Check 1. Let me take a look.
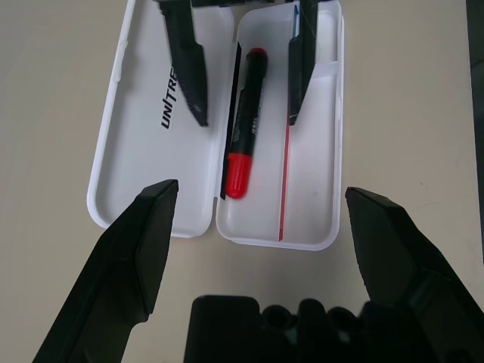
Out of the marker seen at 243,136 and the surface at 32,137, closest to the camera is the marker seen at 243,136.
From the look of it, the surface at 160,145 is 8 inches from the camera.
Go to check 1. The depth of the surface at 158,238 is 4 inches.
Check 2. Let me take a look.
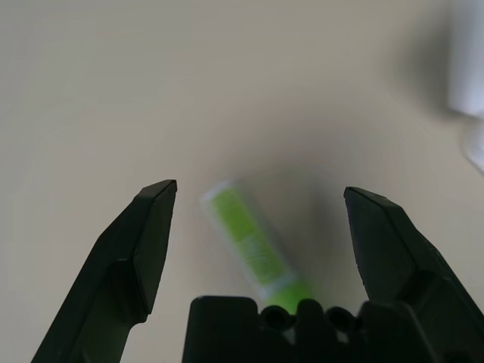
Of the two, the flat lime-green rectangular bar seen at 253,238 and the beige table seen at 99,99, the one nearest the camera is the flat lime-green rectangular bar.
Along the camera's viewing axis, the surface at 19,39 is 12 inches out.
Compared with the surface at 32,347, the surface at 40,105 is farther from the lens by 2 inches.
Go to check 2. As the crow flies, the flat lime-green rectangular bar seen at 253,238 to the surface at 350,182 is 3 inches.
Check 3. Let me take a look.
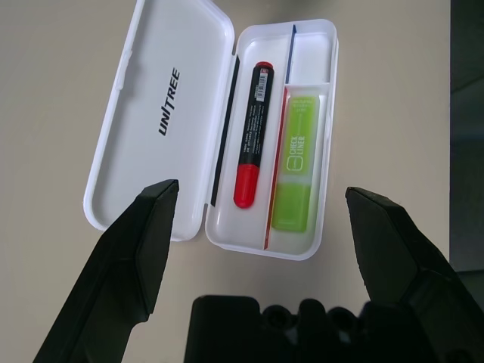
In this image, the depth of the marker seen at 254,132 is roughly 9 inches.
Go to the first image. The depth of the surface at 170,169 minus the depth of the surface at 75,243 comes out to -3 inches.
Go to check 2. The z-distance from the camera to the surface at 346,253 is 7 inches.
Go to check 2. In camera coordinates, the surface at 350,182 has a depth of 7 inches.
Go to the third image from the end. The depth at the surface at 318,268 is 8 inches.
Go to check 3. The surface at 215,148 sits 10 inches from the camera.
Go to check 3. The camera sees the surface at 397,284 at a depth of 3 inches.
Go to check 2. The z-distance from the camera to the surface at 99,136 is 10 inches.
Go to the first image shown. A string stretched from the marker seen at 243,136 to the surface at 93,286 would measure 7 inches.
